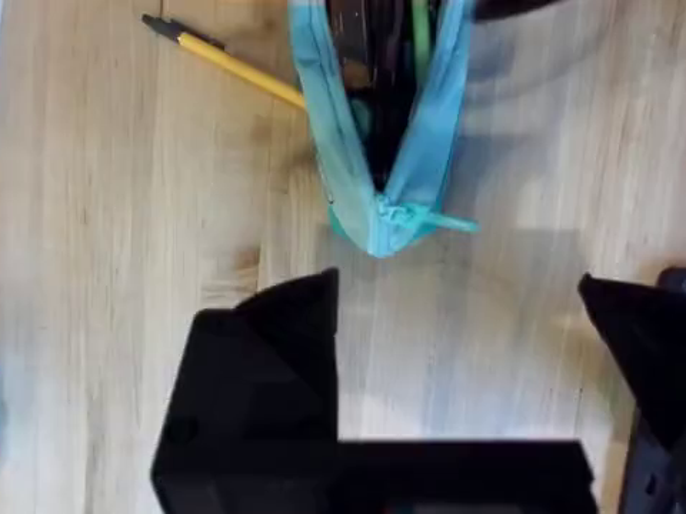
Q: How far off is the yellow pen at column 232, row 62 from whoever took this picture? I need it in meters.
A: 0.39 meters
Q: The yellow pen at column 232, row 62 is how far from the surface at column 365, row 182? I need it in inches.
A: 6 inches
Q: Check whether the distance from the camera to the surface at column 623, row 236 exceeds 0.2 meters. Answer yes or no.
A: yes
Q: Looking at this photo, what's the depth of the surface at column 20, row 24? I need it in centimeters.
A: 41 centimeters
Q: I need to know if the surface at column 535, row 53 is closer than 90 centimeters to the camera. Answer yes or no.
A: yes
